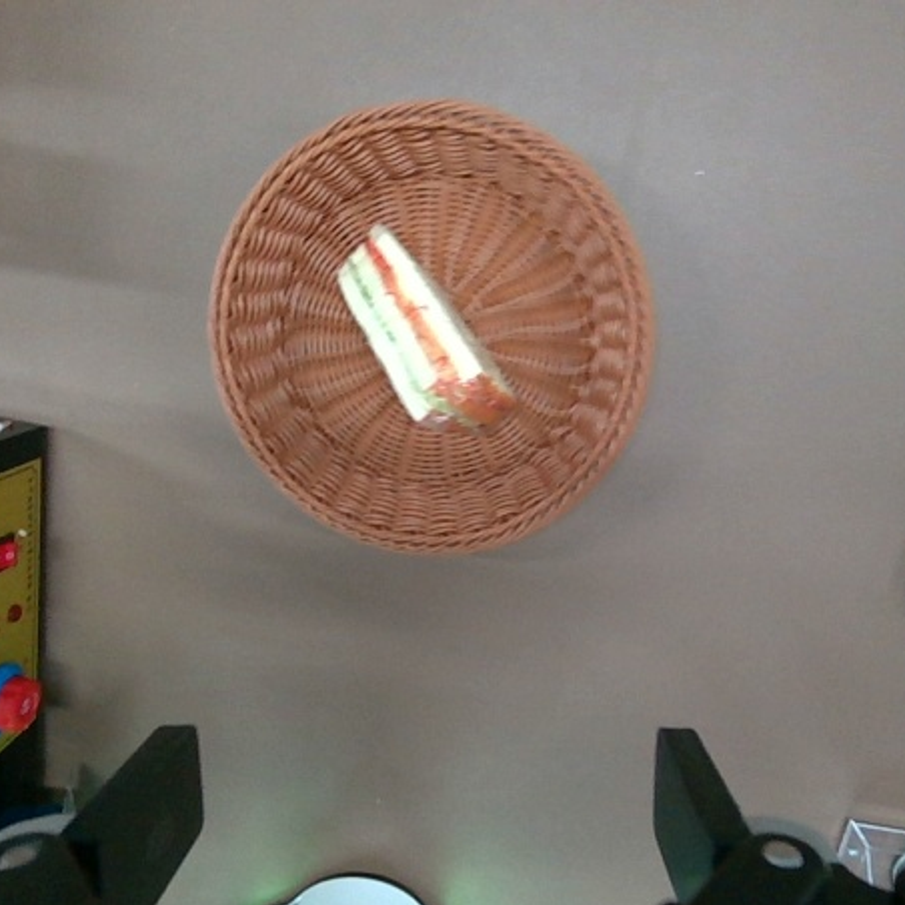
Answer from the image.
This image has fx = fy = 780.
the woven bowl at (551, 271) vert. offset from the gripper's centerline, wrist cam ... Up 13.9 cm.
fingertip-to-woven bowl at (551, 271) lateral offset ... Right 5.5 cm.
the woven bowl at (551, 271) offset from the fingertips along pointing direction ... 39.7 cm.
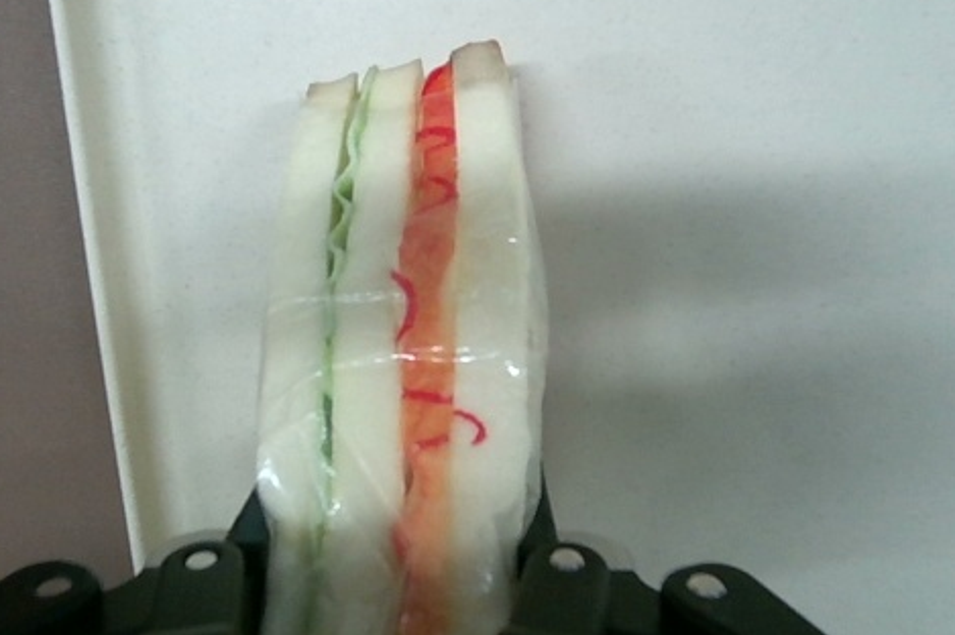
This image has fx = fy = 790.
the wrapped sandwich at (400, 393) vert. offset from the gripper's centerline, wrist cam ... Up 3.3 cm.
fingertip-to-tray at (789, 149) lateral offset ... Right 9.3 cm.
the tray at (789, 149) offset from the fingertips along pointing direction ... 4.6 cm.
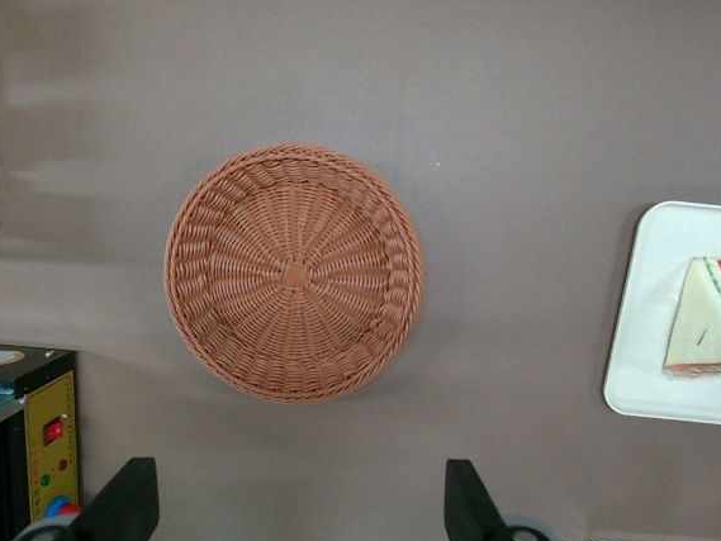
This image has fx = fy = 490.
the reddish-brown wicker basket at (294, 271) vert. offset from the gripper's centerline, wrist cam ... Up 2.5 cm.
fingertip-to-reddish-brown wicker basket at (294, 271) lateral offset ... Left 4.2 cm.
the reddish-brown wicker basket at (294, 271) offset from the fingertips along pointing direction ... 44.1 cm.
